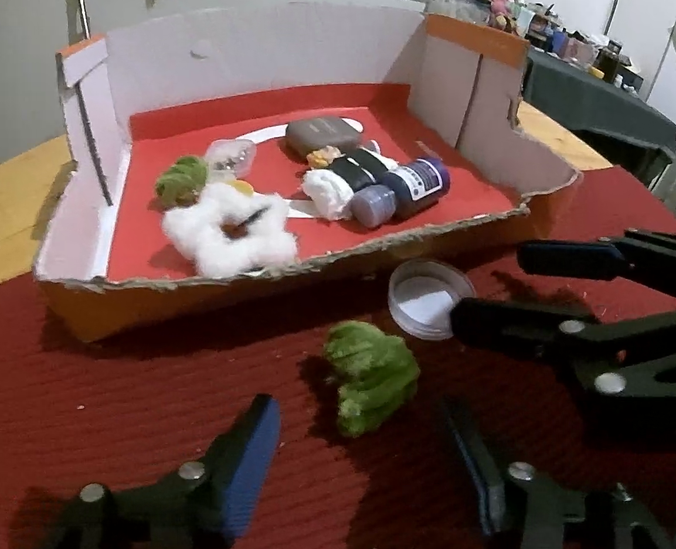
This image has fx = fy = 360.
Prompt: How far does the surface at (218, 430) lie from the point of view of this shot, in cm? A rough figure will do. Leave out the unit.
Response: 12

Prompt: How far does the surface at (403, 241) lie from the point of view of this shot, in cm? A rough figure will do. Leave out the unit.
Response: 13

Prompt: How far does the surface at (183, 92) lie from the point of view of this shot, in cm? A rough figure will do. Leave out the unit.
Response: 25

